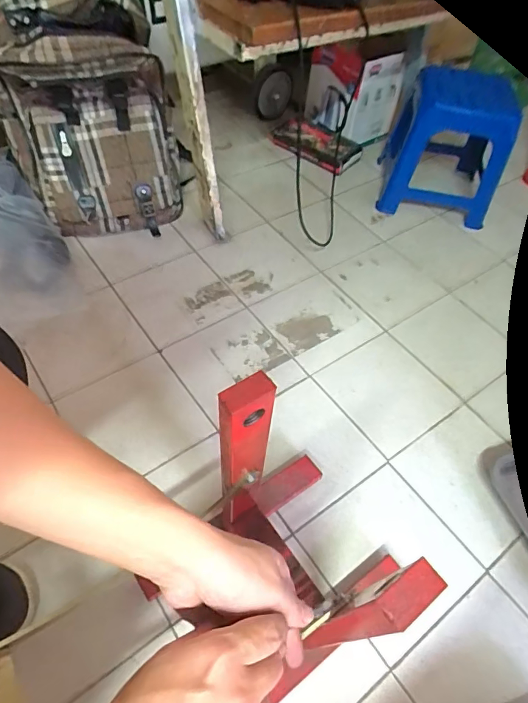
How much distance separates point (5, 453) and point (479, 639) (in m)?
0.602

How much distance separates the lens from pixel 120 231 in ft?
3.054

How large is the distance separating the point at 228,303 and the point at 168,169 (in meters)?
0.337

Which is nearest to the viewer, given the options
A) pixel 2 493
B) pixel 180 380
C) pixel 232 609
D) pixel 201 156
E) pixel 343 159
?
pixel 2 493

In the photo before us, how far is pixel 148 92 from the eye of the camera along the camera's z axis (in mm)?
825

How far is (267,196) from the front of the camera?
1033 millimetres

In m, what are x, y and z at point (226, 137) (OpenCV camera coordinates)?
(-0.101, -0.574, 1.190)

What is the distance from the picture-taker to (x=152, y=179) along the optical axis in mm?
902

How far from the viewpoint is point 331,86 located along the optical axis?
1.064 meters

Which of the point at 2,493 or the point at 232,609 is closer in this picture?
the point at 2,493

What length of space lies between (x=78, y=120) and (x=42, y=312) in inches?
14.66

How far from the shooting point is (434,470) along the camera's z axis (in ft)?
2.190

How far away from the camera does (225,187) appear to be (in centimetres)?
106.9

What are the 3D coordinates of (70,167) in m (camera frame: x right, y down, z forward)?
(-0.378, -0.358, 0.859)

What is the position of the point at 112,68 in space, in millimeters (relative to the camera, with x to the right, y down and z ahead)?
(-244, -455, 717)

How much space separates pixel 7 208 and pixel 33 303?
6.97 inches

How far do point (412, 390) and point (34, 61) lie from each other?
0.804m

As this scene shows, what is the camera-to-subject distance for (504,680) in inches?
20.18

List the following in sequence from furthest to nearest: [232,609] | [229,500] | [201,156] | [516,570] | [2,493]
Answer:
[201,156] > [516,570] > [229,500] > [232,609] > [2,493]

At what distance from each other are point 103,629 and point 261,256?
704 millimetres

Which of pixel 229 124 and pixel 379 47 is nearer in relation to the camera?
pixel 379 47

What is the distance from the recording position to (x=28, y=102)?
0.820m
